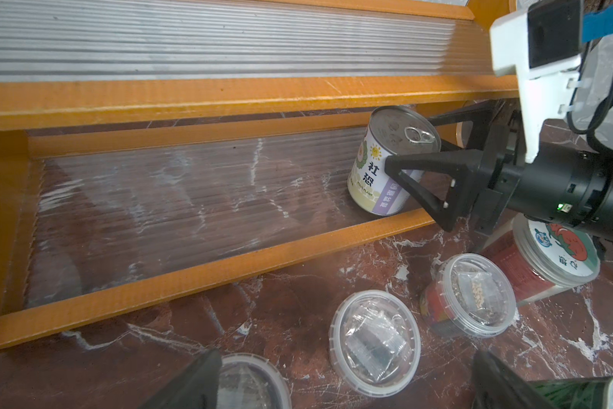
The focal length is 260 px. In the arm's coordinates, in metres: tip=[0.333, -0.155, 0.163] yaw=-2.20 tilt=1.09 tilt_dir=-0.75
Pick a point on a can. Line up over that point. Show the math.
Can: pixel (375, 177)
Where the gripper would land: (302, 389)
Offset right in the picture ≈ 0.053 m
Offset up in the picture ≈ 0.173 m
Picture right, in the arm's axes = (cos(yaw), sin(yaw)) = (cos(-2.20), sin(-2.20)) = (-0.589, -0.808)
Picture up, in the arm's axes = (-sin(yaw), cos(yaw)) = (0.808, -0.589)
Move = offset right × picture right + offset up × picture up = 0.053 × (-0.589, -0.808) + 0.173 × (0.808, -0.589) = (0.109, -0.145) m
New position = tip + move = (0.333, -0.155) + (0.109, -0.145) = (0.442, -0.300) m
Length of the move = √(0.109² + (-0.145)²) = 0.181 m
Lined up before the move (within 0.02 m)? 0.181 ≥ 0.02, so no
